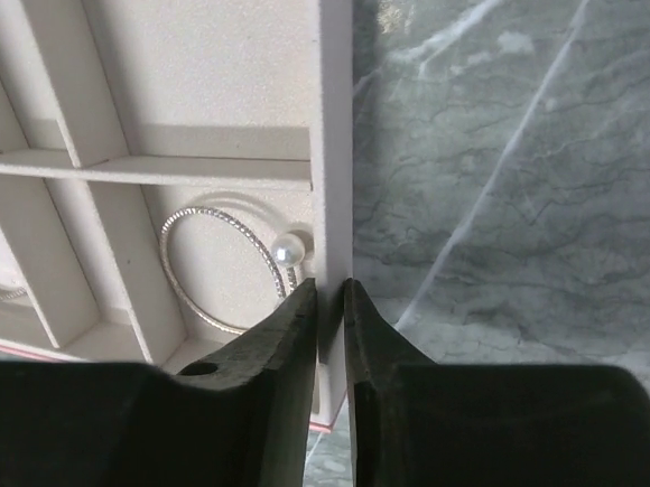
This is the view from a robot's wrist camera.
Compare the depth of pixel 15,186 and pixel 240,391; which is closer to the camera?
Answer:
pixel 240,391
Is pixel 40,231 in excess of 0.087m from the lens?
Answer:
yes
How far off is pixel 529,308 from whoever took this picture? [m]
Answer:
0.14
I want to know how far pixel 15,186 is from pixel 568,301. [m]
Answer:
0.20
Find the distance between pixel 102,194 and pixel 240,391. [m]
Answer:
0.12
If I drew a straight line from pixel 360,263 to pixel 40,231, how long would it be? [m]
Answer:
0.13
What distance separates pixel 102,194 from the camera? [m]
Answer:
0.15
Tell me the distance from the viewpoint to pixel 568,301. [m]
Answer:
0.14
